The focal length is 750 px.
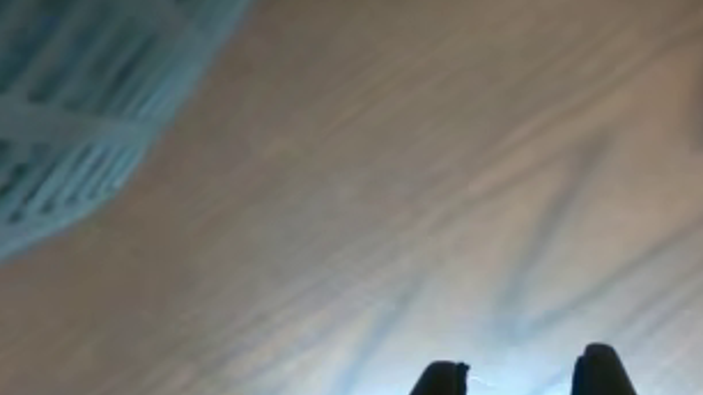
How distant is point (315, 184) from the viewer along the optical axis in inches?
13.62

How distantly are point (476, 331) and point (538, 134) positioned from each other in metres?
0.097

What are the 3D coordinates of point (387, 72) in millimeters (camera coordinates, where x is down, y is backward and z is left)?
(-58, -345, -17)

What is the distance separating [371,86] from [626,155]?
0.416ft

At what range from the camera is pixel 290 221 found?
34.6 centimetres

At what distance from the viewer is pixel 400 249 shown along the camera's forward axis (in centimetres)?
34.6

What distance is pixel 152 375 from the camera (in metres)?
0.347

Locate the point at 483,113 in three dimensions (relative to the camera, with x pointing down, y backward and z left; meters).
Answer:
(-0.039, -0.346, -0.062)

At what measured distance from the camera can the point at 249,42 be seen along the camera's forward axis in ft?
1.132

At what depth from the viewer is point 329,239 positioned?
0.346 meters

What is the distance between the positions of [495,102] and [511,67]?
18mm

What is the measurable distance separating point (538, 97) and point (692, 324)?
134 mm

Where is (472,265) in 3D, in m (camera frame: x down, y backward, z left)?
(0.031, -0.347, -0.057)

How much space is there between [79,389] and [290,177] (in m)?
0.125

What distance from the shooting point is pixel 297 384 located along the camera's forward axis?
0.347 metres

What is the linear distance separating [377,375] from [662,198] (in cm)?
15.9

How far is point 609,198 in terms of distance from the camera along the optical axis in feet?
1.136

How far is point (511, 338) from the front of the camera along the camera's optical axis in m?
0.347
